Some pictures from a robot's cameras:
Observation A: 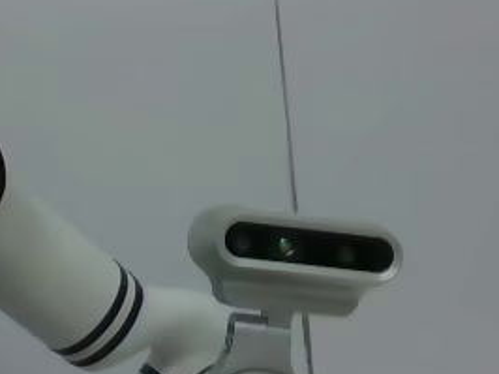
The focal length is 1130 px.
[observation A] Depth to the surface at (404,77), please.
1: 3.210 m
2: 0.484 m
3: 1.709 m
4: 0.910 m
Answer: 4
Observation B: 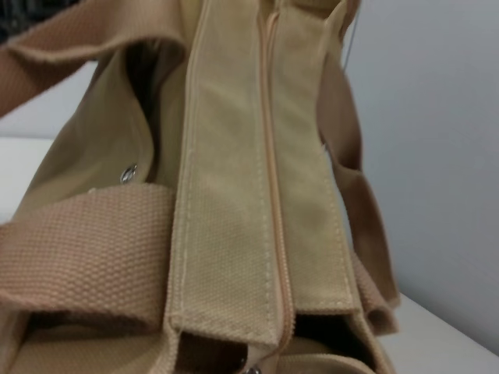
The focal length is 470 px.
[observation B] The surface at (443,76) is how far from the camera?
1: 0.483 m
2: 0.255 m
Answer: 1
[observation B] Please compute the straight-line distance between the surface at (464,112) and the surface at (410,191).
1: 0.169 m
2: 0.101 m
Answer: 2
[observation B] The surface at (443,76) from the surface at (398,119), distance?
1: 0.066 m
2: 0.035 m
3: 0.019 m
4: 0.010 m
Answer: 1
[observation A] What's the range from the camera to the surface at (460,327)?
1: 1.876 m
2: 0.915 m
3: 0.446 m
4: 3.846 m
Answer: 2
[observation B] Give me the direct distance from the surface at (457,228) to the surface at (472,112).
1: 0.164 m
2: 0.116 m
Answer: 2
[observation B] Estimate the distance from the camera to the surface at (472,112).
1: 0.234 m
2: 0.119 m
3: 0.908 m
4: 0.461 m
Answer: 4
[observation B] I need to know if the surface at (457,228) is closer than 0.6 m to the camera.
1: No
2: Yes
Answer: 2
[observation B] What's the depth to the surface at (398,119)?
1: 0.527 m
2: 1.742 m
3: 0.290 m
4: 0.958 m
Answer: 1
